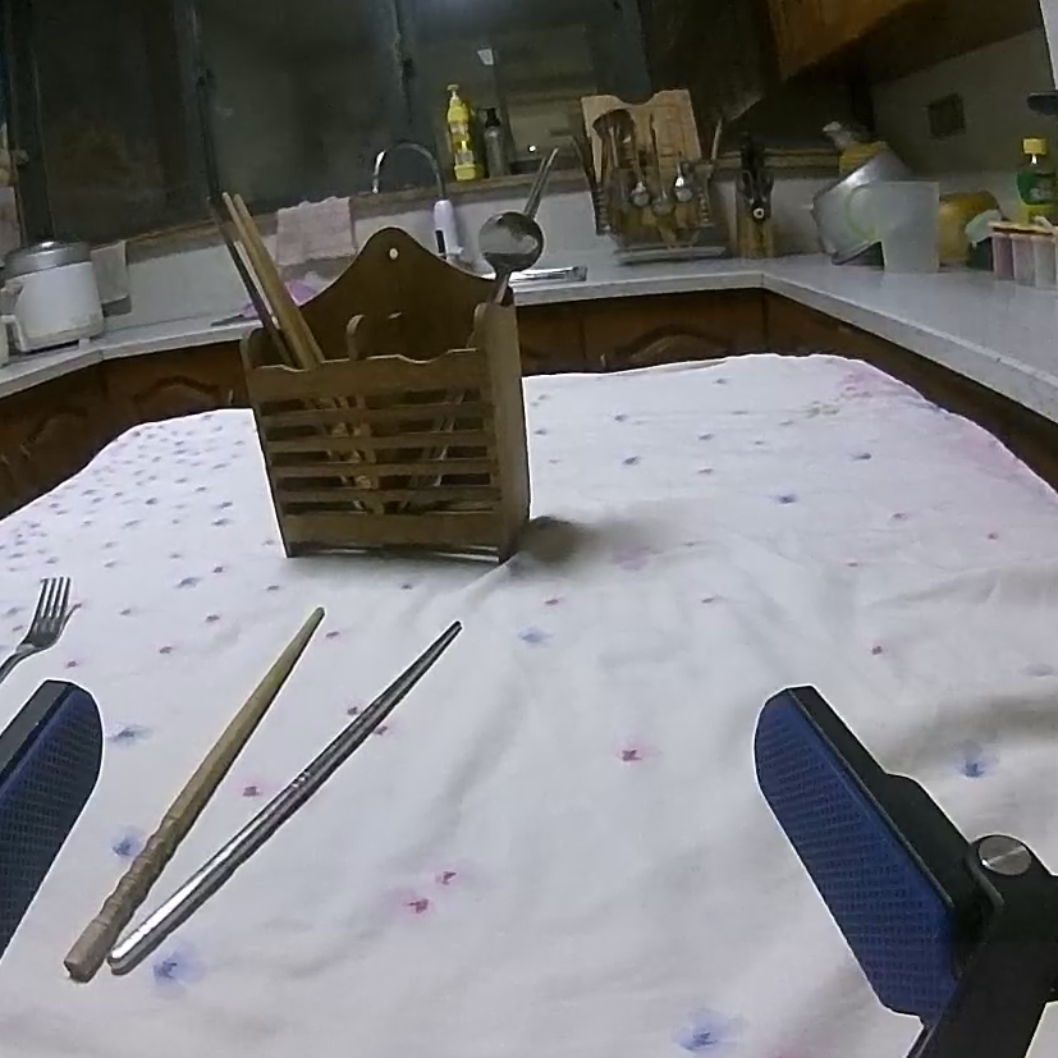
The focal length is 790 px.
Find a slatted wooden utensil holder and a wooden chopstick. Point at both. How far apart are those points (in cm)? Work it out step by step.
Slatted wooden utensil holder: pixel (403, 439), depth ≈ 42.6 cm
Wooden chopstick: pixel (147, 866), depth ≈ 21.9 cm
Offset across the image ≈ 16.2 cm
Depth offset = 42.6 - 21.9 = 20.7 cm
Distance = √(offset across the image² + depth offset²) = √(16.2² + 20.7²) = 26.3 cm
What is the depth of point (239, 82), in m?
2.155
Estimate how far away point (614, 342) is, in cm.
145.8
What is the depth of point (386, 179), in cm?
198.2
